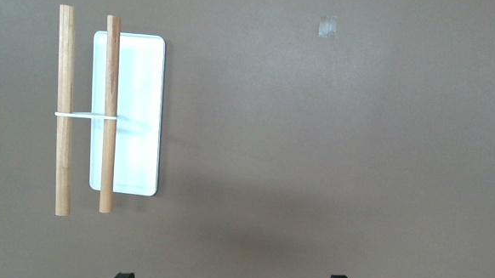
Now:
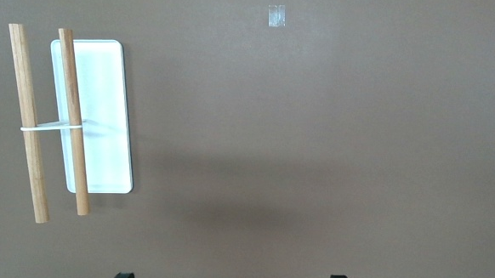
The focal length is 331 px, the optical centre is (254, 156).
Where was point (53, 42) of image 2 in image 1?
[97, 33]
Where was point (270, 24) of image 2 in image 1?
[320, 34]
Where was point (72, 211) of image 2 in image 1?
[93, 208]
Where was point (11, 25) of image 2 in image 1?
[62, 7]
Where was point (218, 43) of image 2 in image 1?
[263, 49]
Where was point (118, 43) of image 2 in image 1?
[162, 40]
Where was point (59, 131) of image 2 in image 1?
[90, 123]
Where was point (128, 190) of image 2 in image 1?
[151, 193]
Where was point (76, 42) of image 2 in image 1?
[121, 33]
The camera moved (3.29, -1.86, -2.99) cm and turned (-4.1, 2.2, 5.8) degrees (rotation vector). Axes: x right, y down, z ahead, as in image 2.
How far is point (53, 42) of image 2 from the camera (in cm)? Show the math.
Match in image 1: (97, 33)
Lens distortion: small
Corrected for the turn = (97, 33) rotated by (4.1, -2.2, -5.8) degrees = (63, 21)
Parallax in y = 21 - 42 = -21 px
Pixels from centre = 21 - 156 = -135 px
Depth = (focal length × move down - pixels from centre × move ahead) / parallax = (331 × (-1.86) - (-135) × (-2.99)) / (-21) = (-615.66 - 403.65) / (-21) = -1019.31 / (-21) = 48.5 cm
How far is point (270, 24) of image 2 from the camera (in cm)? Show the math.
Match in image 1: (320, 34)
Lens distortion: small
Corrected for the turn = (320, 34) rotated by (4.1, -2.2, -5.8) degrees = (295, 2)
Parallax in x = 295 - 270 = 25 px
Pixels from centre = 295 - 254 = 41 px
Depth = (focal length × move right - pixels from centre × move ahead) / parallax = (331 × 3.29 - 41 × (-2.99)) / 25 = (1088.99 - (-122.59)) / 25 = 1211.58 / 25 = 48.5 cm
